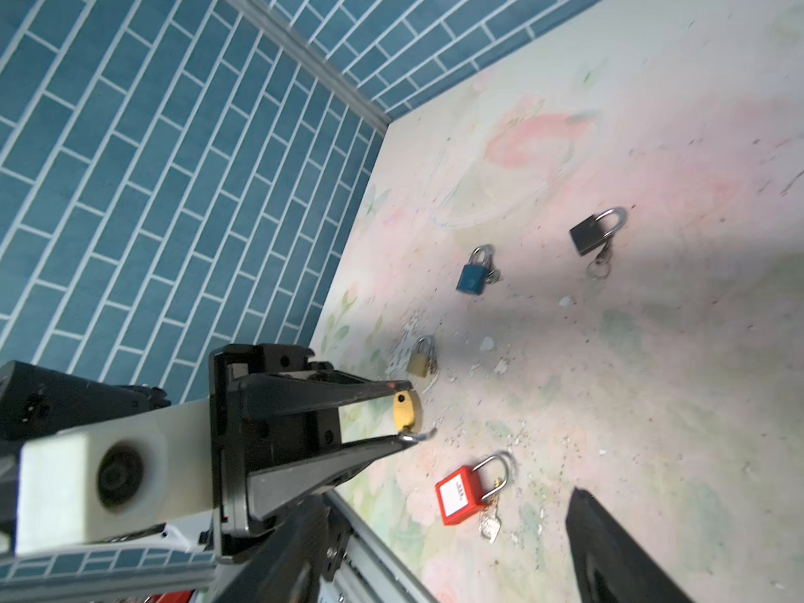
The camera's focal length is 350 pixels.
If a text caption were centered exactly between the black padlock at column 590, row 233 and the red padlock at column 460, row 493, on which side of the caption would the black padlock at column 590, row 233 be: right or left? right
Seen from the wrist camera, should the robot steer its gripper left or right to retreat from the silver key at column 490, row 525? left
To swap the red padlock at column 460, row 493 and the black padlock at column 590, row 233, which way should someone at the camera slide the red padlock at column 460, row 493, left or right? right
